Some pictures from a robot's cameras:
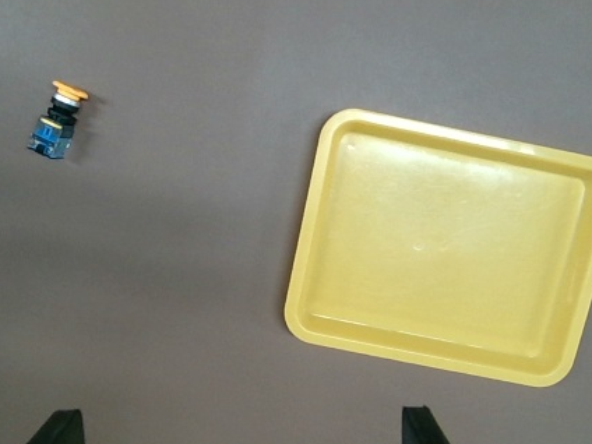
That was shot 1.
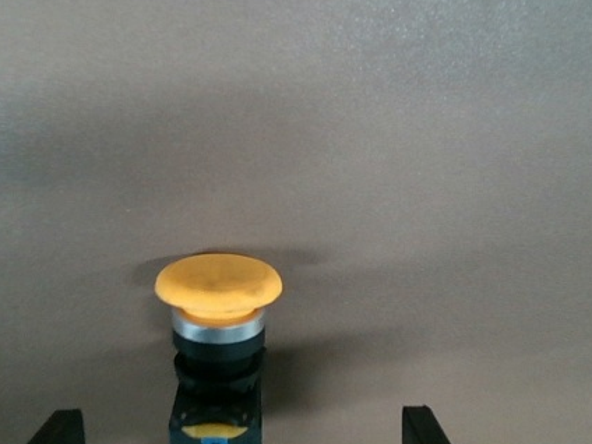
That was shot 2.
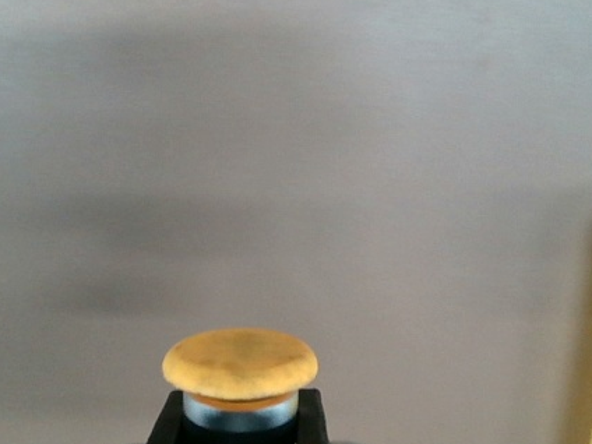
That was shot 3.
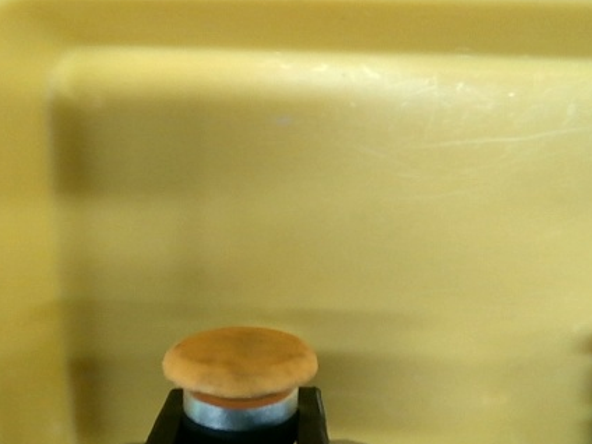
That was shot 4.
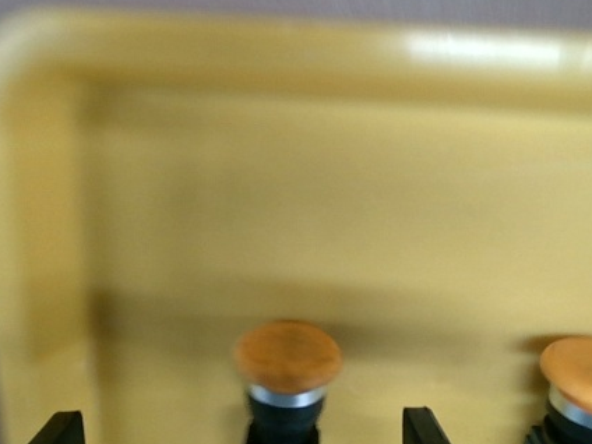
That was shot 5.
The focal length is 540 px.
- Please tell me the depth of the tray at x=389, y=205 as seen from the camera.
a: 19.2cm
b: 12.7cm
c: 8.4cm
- a: 19.2cm
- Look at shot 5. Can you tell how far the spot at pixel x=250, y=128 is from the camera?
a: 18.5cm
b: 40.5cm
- a: 18.5cm
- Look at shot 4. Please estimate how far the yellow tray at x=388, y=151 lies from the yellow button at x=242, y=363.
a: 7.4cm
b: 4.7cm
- a: 7.4cm
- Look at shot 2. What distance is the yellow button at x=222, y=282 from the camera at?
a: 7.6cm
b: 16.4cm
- b: 16.4cm
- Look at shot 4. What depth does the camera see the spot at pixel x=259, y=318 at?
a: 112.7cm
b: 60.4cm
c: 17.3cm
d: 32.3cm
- c: 17.3cm
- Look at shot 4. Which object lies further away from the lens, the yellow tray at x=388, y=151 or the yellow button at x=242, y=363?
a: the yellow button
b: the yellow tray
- b: the yellow tray
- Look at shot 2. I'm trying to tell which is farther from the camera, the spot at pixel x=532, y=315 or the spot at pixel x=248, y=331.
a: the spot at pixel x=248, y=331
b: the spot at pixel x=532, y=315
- b: the spot at pixel x=532, y=315
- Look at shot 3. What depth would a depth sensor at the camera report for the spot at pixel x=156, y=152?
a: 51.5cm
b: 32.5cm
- b: 32.5cm
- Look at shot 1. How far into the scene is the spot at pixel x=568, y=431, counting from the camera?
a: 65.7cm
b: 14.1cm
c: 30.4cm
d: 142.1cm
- a: 65.7cm
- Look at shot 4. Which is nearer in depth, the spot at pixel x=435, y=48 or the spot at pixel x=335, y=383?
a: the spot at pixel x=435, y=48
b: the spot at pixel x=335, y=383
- a: the spot at pixel x=435, y=48
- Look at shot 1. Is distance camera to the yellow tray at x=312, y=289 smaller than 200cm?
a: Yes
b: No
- a: Yes
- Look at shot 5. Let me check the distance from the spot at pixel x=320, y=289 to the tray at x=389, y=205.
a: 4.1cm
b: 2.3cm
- a: 4.1cm
